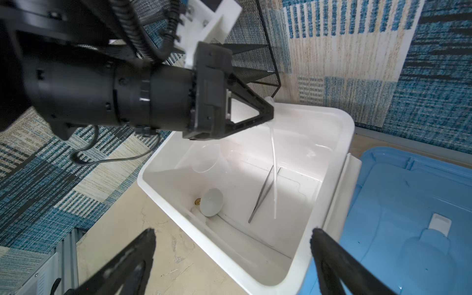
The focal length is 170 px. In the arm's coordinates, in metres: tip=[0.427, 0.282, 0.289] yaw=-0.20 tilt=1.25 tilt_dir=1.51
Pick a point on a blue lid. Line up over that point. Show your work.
Blue lid: at (410, 186)
Spot straight below the gripper: (292, 287)
Offset right in the image ≈ 0.230 m
Offset up in the image ≈ 0.118 m
Image right, in the arm's axes = (cos(yaw), sin(yaw)) = (cos(-0.20), sin(-0.20)) = (0.980, -0.199)
Image up, in the arm's axes = (-sin(yaw), cos(yaw)) = (0.199, 0.980)
Move = offset right × image right + offset up × image up = 0.230 × (0.980, -0.199) + 0.118 × (0.199, 0.980) = (0.249, 0.070) m
Goal = tip + move = (0.427, 0.282) + (0.249, 0.070) = (0.676, 0.352) m
Distance to move = √(0.249² + 0.070²) = 0.259 m
Lined up already (within 0.02 m)? 0.259 ≥ 0.02, so no
